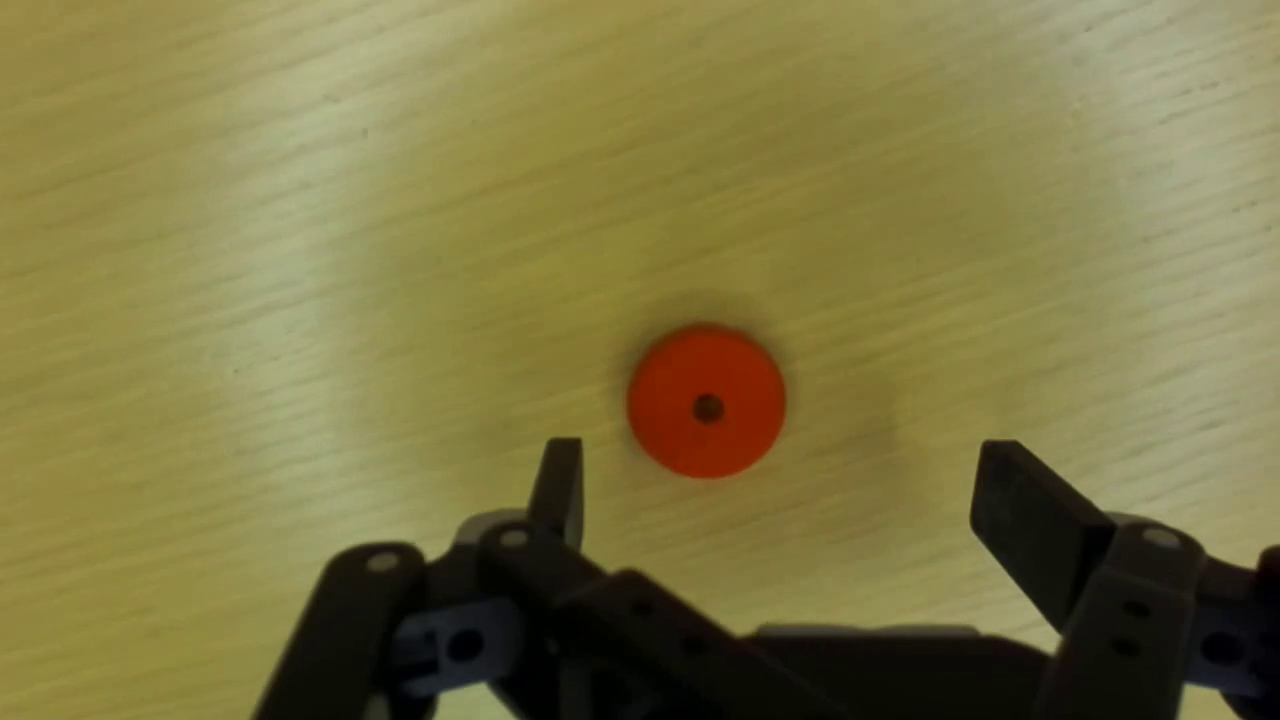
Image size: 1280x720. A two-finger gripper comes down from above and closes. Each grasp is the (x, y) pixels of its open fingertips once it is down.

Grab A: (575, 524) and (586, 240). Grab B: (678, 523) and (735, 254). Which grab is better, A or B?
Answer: B

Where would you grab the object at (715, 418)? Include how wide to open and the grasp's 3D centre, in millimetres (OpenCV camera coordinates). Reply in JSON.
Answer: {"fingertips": [[587, 415], [827, 375]], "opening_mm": 59, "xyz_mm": [15, 8, 178]}

